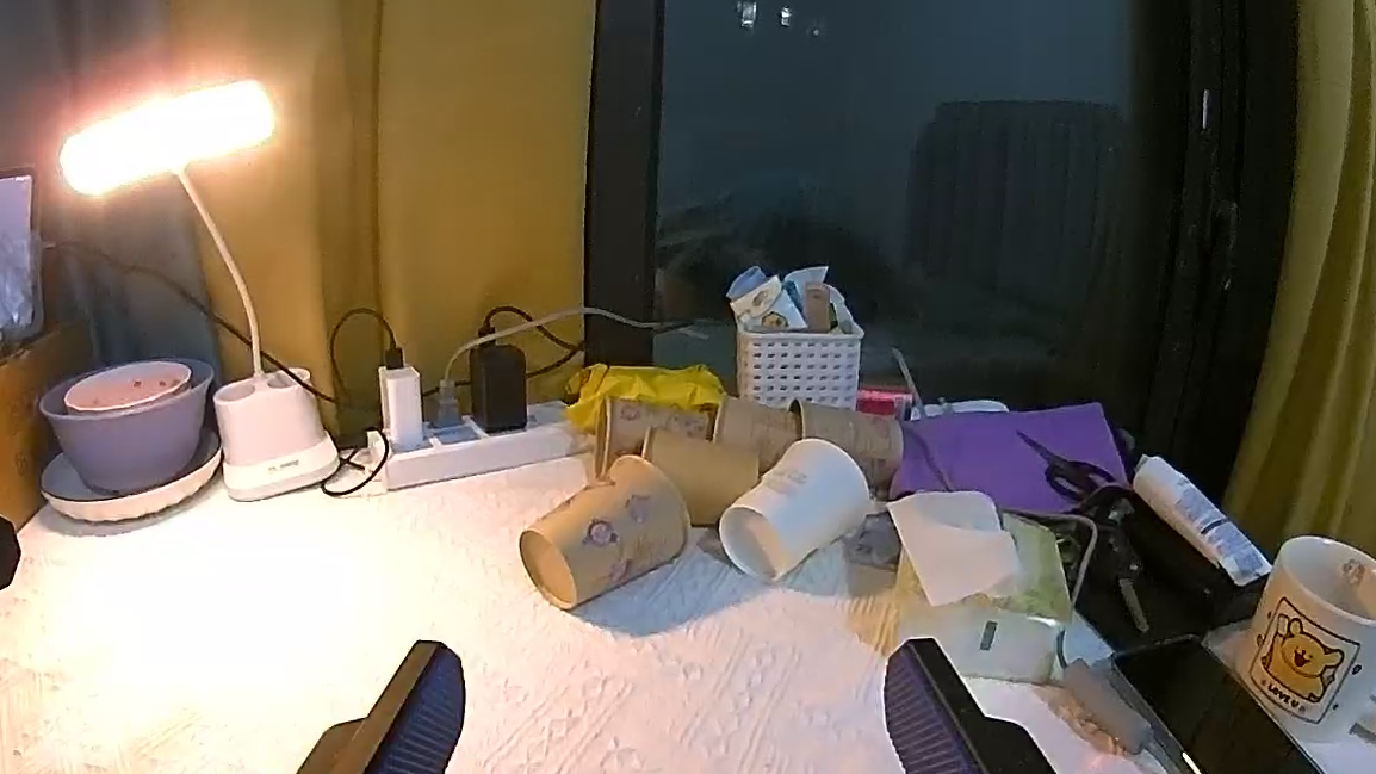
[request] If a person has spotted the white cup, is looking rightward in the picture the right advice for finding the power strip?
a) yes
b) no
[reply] b)
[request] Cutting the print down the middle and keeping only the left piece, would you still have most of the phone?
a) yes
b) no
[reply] b)
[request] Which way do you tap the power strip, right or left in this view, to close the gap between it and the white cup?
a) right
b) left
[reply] a)
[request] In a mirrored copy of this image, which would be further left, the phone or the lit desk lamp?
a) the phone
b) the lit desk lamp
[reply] a)
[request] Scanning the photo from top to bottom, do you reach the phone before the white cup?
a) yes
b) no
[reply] b)
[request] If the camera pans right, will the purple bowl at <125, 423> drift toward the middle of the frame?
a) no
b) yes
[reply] a)
